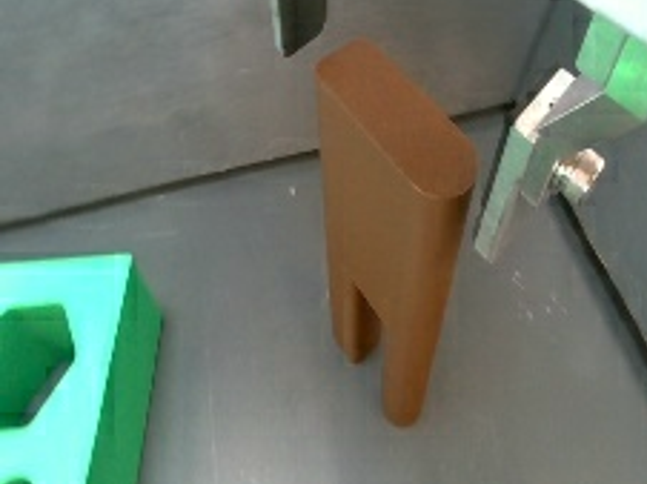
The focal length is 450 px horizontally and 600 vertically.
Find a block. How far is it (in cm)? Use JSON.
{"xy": [399, 173], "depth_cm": 13.4}
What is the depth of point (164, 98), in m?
0.311
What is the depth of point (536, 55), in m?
0.357
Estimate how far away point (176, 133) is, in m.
0.316
